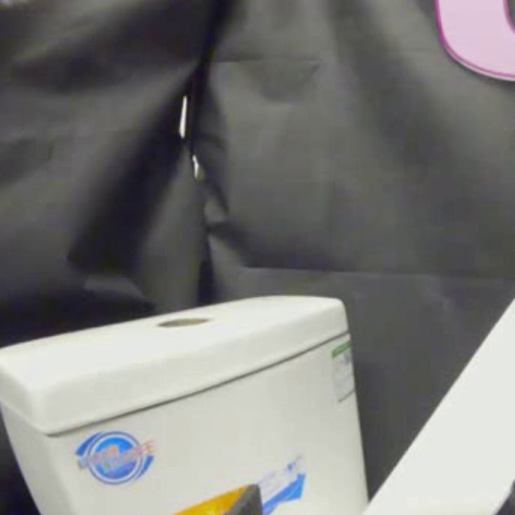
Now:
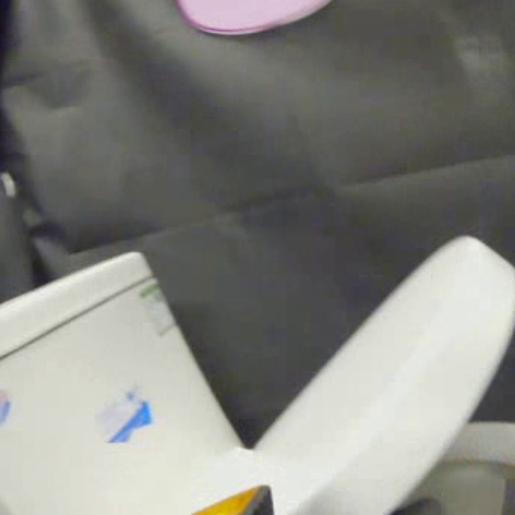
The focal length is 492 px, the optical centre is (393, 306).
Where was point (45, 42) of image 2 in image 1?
[275, 25]
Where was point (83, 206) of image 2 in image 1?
[275, 218]
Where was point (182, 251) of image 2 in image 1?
[372, 300]
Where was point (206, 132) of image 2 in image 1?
[440, 178]
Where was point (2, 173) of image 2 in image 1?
[191, 153]
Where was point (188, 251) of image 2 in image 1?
[378, 302]
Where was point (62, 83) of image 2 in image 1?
[284, 75]
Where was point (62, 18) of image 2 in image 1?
[300, 3]
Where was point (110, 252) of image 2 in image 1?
[294, 281]
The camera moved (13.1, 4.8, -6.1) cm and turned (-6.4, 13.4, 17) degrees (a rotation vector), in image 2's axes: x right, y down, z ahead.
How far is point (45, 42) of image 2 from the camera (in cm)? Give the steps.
Same point in image 1: (275, 25)
Lens distortion: too large to triangulate
Depth by eye: about 55.9 cm
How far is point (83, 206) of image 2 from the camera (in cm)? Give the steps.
Same point in image 1: (275, 218)
Lens distortion: too large to triangulate
Depth by eye: about 64.8 cm
